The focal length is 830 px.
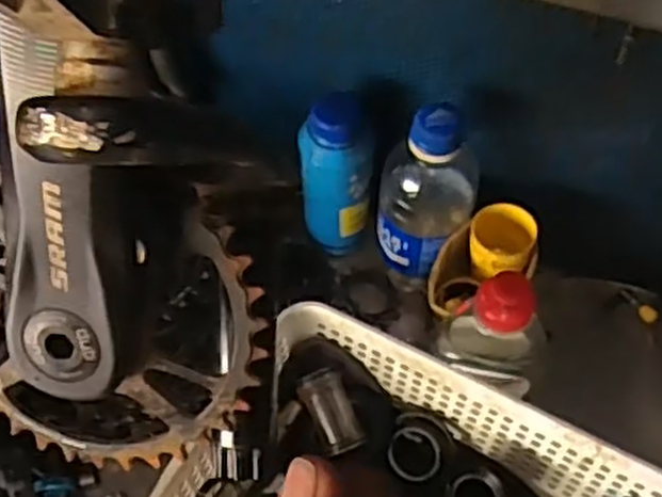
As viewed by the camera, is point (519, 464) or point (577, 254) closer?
point (519, 464)

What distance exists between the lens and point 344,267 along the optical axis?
0.63 m

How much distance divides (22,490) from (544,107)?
1.236ft

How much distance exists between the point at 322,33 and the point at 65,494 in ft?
1.10

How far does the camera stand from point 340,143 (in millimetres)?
516

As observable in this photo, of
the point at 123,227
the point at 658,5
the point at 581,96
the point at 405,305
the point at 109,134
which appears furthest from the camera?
the point at 405,305

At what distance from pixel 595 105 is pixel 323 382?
0.24 meters

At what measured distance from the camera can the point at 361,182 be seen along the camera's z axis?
1.830 feet

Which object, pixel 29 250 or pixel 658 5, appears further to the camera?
pixel 658 5

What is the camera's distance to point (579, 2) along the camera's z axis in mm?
416

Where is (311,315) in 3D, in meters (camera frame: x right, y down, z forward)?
(-0.012, 0.043, 0.530)

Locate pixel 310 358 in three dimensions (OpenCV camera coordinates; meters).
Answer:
(-0.013, 0.073, 0.546)

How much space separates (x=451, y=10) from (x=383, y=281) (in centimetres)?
22.4

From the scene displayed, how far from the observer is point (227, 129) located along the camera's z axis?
224 mm

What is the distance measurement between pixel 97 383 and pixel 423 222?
0.29 metres

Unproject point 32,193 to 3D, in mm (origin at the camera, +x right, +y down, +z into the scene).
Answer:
(-96, -18, 262)

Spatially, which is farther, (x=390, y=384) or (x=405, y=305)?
(x=405, y=305)

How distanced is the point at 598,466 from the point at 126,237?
1.087ft

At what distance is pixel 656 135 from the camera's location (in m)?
0.51

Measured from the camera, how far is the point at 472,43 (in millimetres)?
482

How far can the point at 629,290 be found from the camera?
0.61 meters

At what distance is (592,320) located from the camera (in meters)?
0.62

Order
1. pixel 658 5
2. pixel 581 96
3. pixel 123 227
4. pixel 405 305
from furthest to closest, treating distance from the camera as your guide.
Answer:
pixel 405 305
pixel 581 96
pixel 658 5
pixel 123 227
